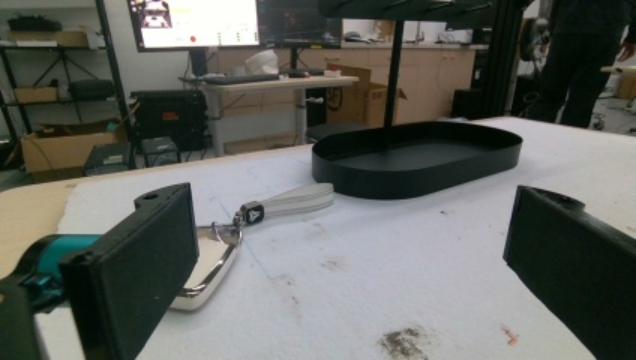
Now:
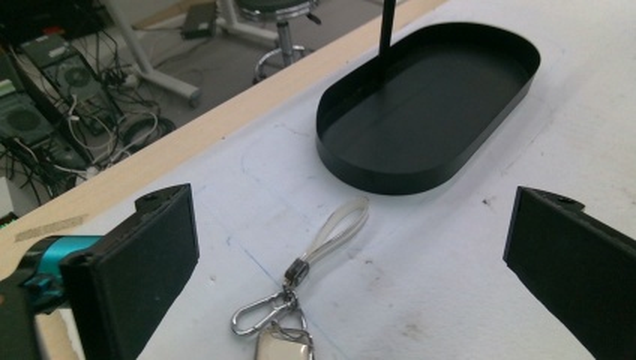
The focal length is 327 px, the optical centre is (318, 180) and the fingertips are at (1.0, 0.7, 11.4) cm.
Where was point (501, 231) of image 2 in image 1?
[449, 228]
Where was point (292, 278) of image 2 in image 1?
[244, 210]
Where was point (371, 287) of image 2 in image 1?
[310, 237]
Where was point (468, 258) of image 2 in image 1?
[409, 236]
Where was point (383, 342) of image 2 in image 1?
[300, 266]
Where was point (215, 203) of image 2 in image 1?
[215, 181]
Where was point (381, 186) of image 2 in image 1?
[352, 188]
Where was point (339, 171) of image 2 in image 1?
[321, 175]
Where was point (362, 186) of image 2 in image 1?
[335, 186]
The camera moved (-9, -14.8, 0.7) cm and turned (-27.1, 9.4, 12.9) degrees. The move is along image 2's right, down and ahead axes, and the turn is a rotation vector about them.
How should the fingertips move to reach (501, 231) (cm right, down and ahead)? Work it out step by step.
Same point in image 1: (449, 228)
Lens distortion: small
With the camera's turn undone = (449, 228) rotated by (27.1, -9.4, -12.9) degrees = (385, 46)
Disparity in y = 46 − 231 = -185 px
Pixels from centre = 46 − 180 = -134 px
Depth = (focal length × move down − pixels from centre × move ahead) / disparity = (327 × (-14.8) − (-134) × 0.7) / (-185) = (-4839.6 − (-93.8)) / (-185) = -4745.8 / (-185) = 25.7 cm
Right of the camera ≈ 14.6 cm
Down from the camera ≈ 4.1 cm
From the fingertips = (right, down, depth) − fingertips = (14.6, 4.1, 25.7) − (1.0, 0.7, 11.4) = (13.6, 3.4, 14.3) cm
Between the fingers? no
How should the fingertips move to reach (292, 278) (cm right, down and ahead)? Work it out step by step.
Same point in image 1: (244, 210)
Lens distortion: small
With the camera's turn undone = (244, 210) rotated by (27.1, -9.4, -12.9) degrees = (169, 72)
Disparity in y = 72 − 278 = -206 px
Pixels from centre = 72 − 180 = -108 px
Depth = (focal length × move down − pixels from centre × move ahead) / disparity = (327 × (-14.8) − (-108) × 0.7) / (-206) = (-4839.6 − (-75.6)) / (-206) = -4764 / (-206) = 23.1 cm
Right of the camera = (x − centre x) × depth / focal length = (292 − 318) × 23.1 / 327 = -1.8 cm
Down from the camera = (y − centre y) × depth / focal length = (278 − 180) × 23.1 / 327 = 6.9 cm
From the fingertips = (right, down, depth) − fingertips = (-1.8, 6.9, 23.1) − (1.0, 0.7, 11.4) = (-2.8, 6.2, 11.7) cm
Between the fingers? no
